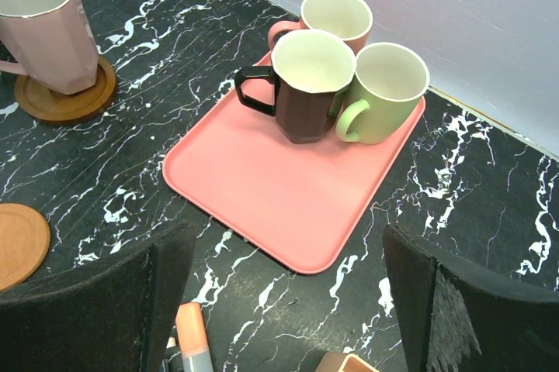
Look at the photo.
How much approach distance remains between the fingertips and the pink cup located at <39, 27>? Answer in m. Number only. 0.234
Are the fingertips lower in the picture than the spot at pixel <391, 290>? No.
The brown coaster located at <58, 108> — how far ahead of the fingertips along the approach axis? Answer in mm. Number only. 243
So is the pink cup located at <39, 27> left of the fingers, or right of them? left
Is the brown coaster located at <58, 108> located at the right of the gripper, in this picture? No.
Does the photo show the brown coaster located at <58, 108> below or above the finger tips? Above.
